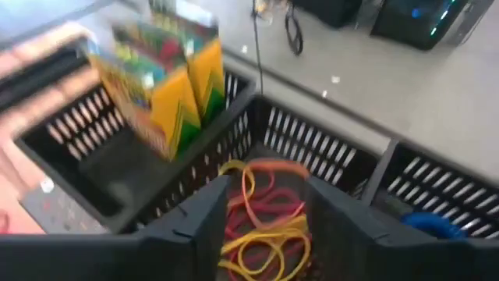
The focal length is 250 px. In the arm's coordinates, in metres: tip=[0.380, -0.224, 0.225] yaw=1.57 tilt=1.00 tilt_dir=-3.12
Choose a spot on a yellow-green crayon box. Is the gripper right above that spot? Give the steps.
Yellow-green crayon box: at (151, 94)
Going straight down, the gripper lands at: (265, 243)
Gap right in the image ≈ -0.067 m
Gap up in the image ≈ 0.059 m
Image right, in the arm's axes = (cos(yaw), sin(yaw)) = (cos(1.57), sin(1.57)) = (0.001, 1.000)
Image up, in the arm's axes = (-sin(yaw), cos(yaw)) = (-1.000, 0.001)
Move = gap right * image right + gap up * image up = -0.067 * (0.001, 1.000) + 0.059 * (-1.000, 0.001) = (-0.059, -0.067) m
Target = tip + move = (0.380, -0.224) + (-0.059, -0.067) = (0.321, -0.291) m
Distance to move = sqrt((-0.059)^2 + (-0.067)^2) = 0.089 m
Lined up (within 0.02 m)? 0.089 >= 0.02, so no
